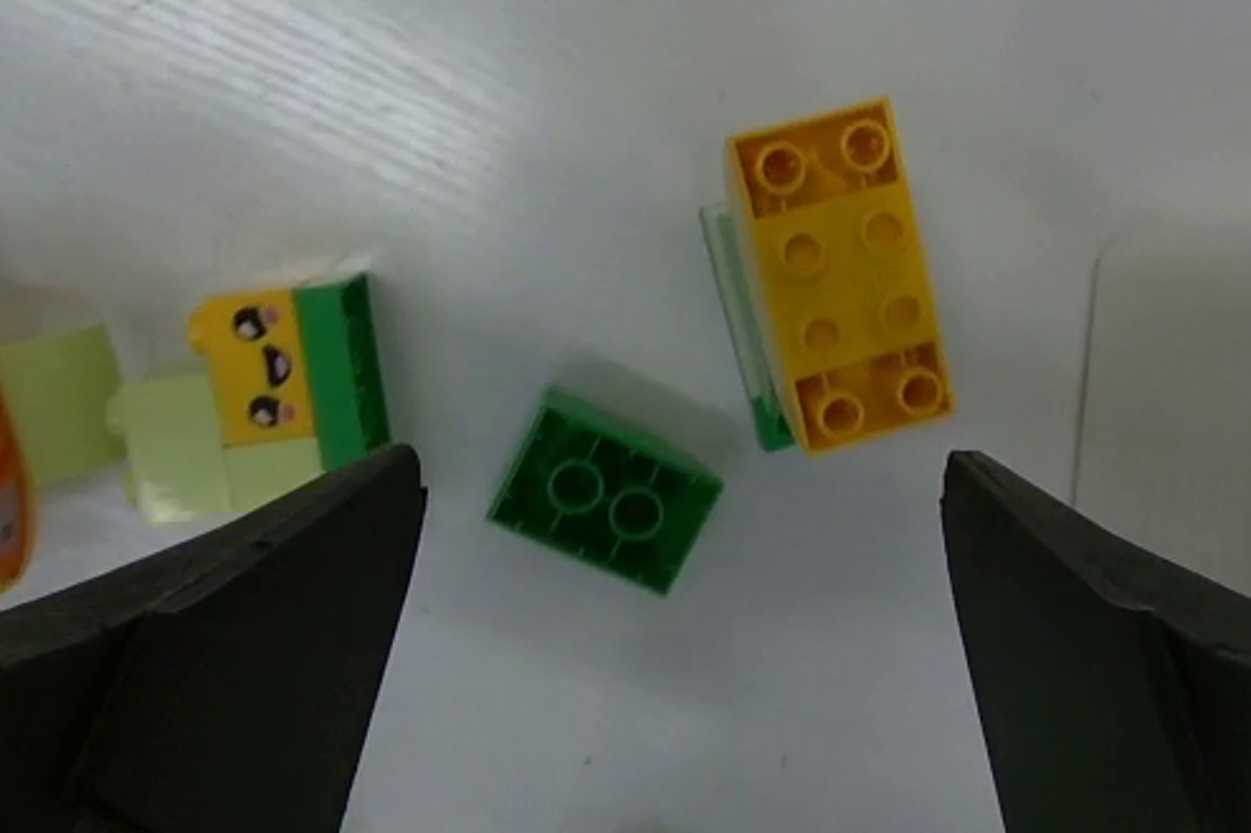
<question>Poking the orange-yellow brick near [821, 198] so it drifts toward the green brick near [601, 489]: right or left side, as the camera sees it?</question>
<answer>right</answer>
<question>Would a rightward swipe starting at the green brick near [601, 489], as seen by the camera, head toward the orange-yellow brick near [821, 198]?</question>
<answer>yes</answer>
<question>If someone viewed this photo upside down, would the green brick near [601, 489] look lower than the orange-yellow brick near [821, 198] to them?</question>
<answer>no</answer>
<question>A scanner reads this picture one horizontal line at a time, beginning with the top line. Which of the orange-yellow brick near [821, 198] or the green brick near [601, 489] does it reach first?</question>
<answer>the orange-yellow brick</answer>
